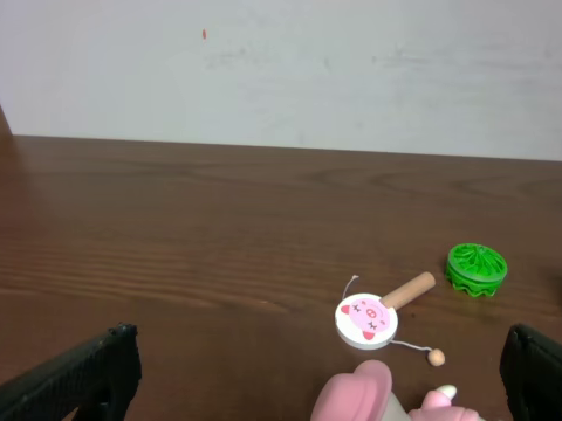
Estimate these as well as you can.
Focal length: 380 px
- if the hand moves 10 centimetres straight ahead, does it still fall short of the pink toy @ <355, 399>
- no
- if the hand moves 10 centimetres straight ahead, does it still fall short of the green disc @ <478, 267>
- yes
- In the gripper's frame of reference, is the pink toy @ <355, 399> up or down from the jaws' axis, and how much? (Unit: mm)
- down by 106 millimetres
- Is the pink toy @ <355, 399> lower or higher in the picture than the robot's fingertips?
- lower
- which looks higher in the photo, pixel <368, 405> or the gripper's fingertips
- the gripper's fingertips
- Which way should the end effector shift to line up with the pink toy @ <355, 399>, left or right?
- right
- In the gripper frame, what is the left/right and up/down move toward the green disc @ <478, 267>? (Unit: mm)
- right by 145 millimetres, down by 122 millimetres
